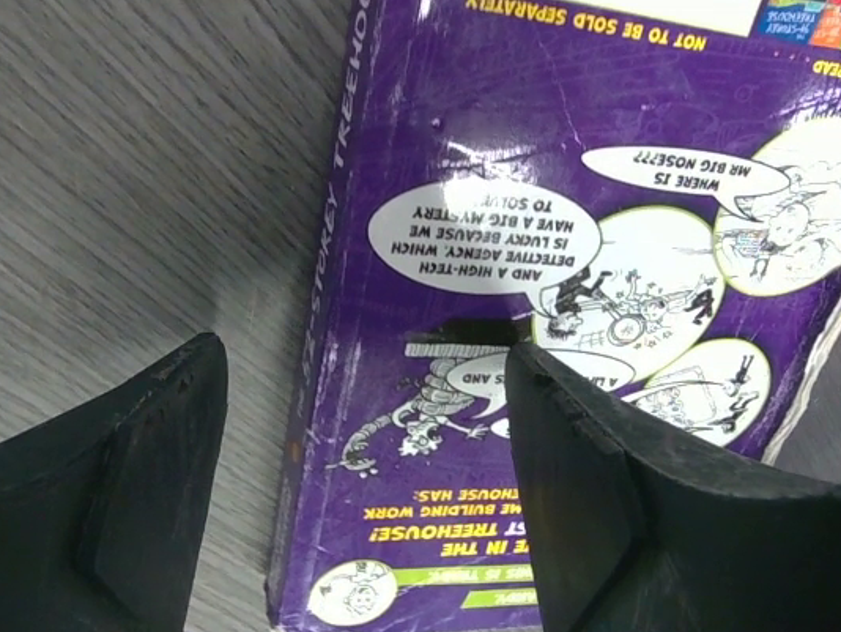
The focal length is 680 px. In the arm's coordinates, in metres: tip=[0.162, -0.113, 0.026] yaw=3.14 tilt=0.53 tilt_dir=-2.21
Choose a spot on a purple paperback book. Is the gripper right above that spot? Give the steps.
Purple paperback book: pixel (635, 172)
Spot straight below the gripper: (361, 353)
Gap right in the picture ~ 0.055 m
Gap up in the picture ~ 0.039 m
Picture right, in the arm's axes = (cos(yaw), sin(yaw)) = (cos(3.14), sin(3.14)) = (-1.000, 0.002)
Picture up, in the arm's axes = (-sin(yaw), cos(yaw)) = (-0.002, -1.000)
Move = gap right * picture right + gap up * picture up = 0.055 * (-1.000, 0.002) + 0.039 * (-0.002, -1.000) = (-0.055, -0.039) m
Target = tip + move = (0.162, -0.113) + (-0.055, -0.039) = (0.107, -0.152) m
Distance to move = sqrt((-0.055)**2 + (-0.039)**2) = 0.067 m
Lined up (within 0.02 m)? 0.067 >= 0.02, so no
